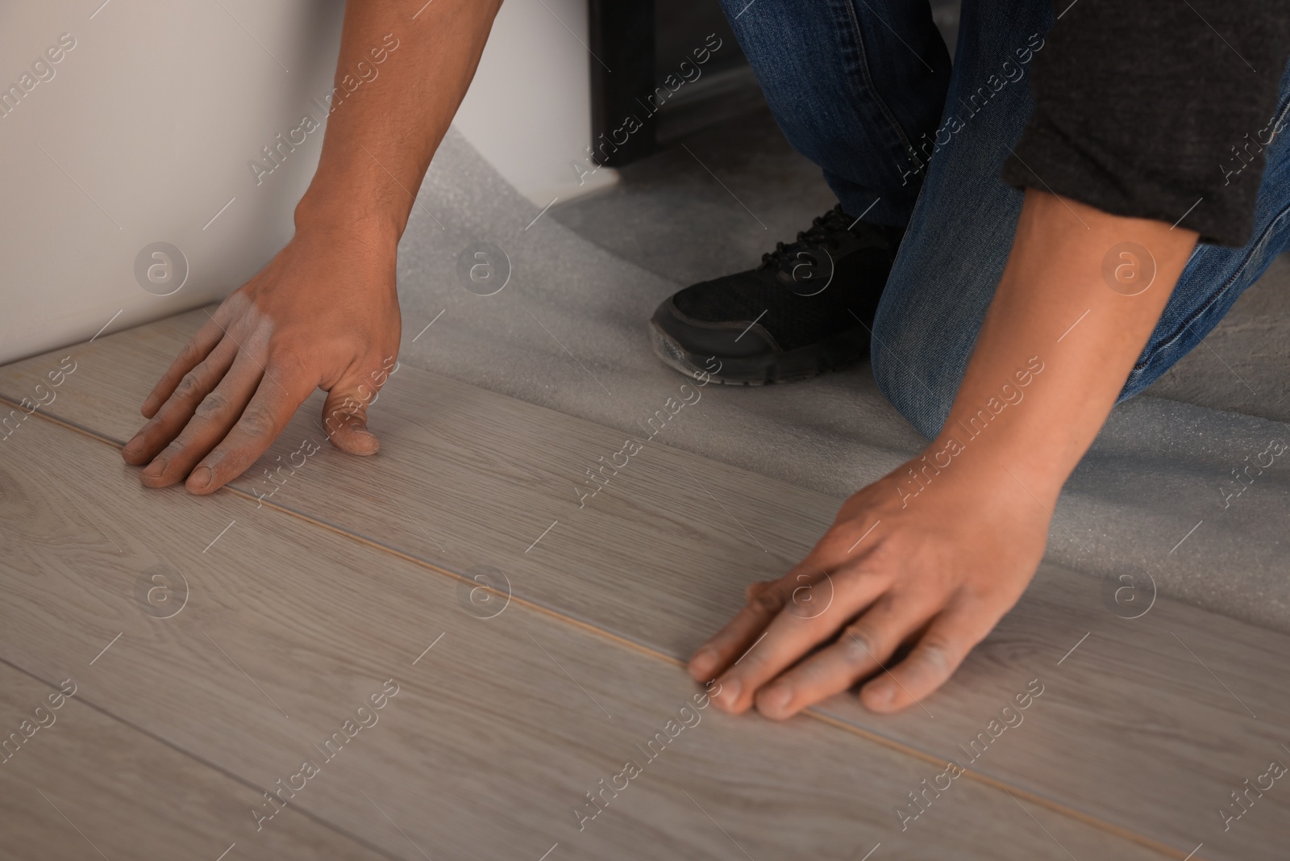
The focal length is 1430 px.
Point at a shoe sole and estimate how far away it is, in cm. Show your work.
Pixel: (765, 364)
Edge pixels: (655, 354), (863, 357)
Apparent span = √((863 − 655)² + (357 − 354)²) = 208 px
Physical span ≈ 15.2 cm
Depth = focal length × physical span / apparent span = 1430 × 15.2 / 208 = 104.5 cm
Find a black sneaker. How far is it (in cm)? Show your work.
Pixel: (782, 307)
Edge pixels: (666, 361), (903, 232)
Apparent span = √((903 − 666)² + (361 − 232)²) = 270 px
Physical span ≈ 19.8 cm
Depth = focal length × physical span / apparent span = 1430 × 19.8 / 270 = 104.9 cm
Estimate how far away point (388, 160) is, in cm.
93.2
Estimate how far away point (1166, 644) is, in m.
0.751
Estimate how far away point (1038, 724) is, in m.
0.697
